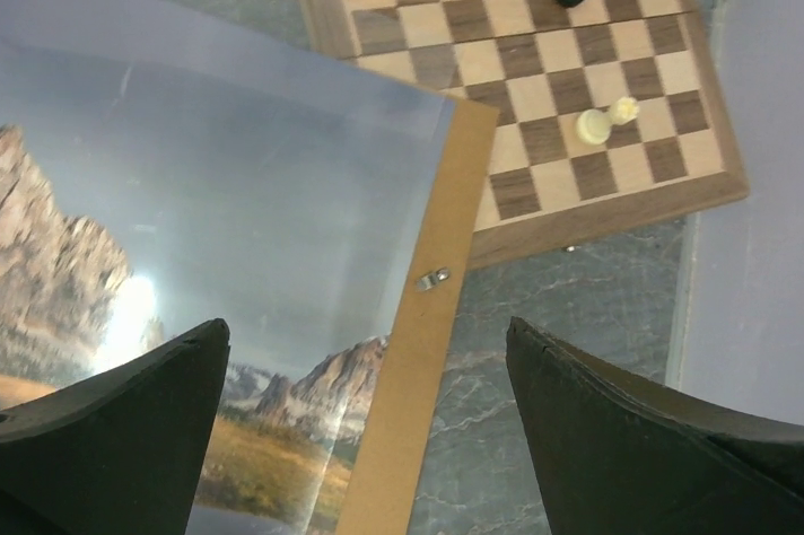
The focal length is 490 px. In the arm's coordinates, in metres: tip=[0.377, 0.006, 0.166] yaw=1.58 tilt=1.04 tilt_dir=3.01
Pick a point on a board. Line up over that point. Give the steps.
Board: at (539, 59)
Going straight down, the gripper lands at: (314, 333)
Gap right in the image ≈ 0.148 m
Gap up in the image ≈ 0.182 m
Image right, in the arm's axes = (cos(yaw), sin(yaw)) = (cos(1.58), sin(1.58)) = (-0.009, 1.000)
Image up, in the arm's axes = (-sin(yaw), cos(yaw)) = (-1.000, -0.009)
Move = gap right × image right + gap up × image up = 0.148 × (-0.009, 1.000) + 0.182 × (-1.000, -0.009) = (-0.183, 0.146) m
Goal = tip + move = (0.377, 0.006) + (-0.183, 0.146) = (0.194, 0.152) m
Length of the move = √((-0.183)² + 0.146²) = 0.234 m
Lined up already (within 0.02 m)? 0.234 ≥ 0.02, so no
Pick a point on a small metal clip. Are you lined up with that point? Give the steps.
Small metal clip: at (436, 277)
Going straight down, the gripper lands at: (314, 333)
Gap right in the image ≈ 0.070 m
Gap up in the image ≈ 0.033 m
Image right, in the arm's axes = (cos(yaw), sin(yaw)) = (cos(1.58), sin(1.58)) = (-0.009, 1.000)
Image up, in the arm's axes = (-sin(yaw), cos(yaw)) = (-1.000, -0.009)
Move = gap right × image right + gap up × image up = 0.070 × (-0.009, 1.000) + 0.033 × (-1.000, -0.009) = (-0.034, 0.070) m
Goal = tip + move = (0.377, 0.006) + (-0.034, 0.070) = (0.343, 0.076) m
Length of the move = √((-0.034)² + 0.070²) = 0.078 m
Lined up (within 0.02 m)? 0.078 ≥ 0.02, so no
